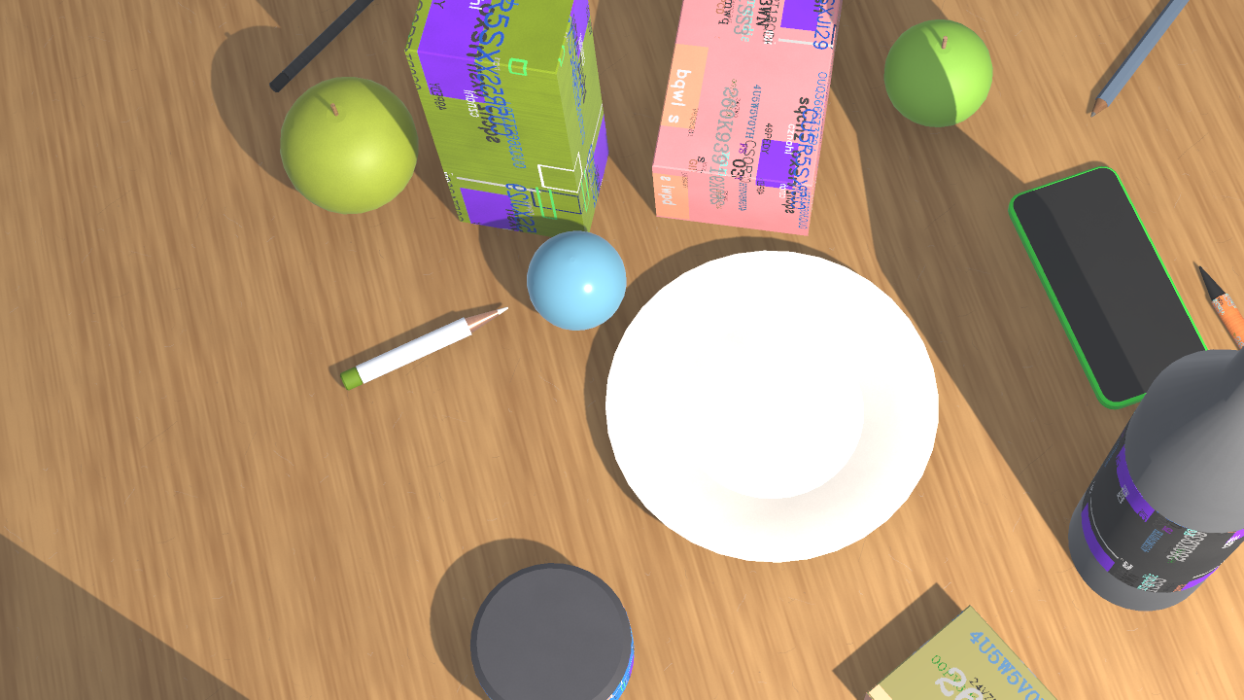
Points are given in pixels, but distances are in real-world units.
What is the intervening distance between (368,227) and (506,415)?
0.490 feet

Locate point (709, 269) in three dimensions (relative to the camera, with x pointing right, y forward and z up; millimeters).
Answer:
(51, 1013, 46)

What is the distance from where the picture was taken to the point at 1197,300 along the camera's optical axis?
3.303 feet

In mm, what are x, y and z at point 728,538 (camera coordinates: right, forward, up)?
(58, 955, -102)

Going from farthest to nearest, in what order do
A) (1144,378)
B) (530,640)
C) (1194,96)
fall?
(1194,96), (1144,378), (530,640)

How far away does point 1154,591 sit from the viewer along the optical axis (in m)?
0.904

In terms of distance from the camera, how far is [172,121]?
1.091 metres

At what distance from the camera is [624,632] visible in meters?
0.919

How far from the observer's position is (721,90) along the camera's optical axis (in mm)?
1003

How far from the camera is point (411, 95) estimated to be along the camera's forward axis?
1088 millimetres

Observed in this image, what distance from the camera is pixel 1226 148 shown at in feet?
3.418

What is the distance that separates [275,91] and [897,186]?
38.6cm

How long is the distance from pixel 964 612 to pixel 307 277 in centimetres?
42.6

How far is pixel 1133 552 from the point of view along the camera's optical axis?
2.841ft

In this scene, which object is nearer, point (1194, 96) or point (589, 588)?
point (589, 588)

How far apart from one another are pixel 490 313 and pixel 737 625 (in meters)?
0.230

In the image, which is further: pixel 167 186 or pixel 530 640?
pixel 167 186
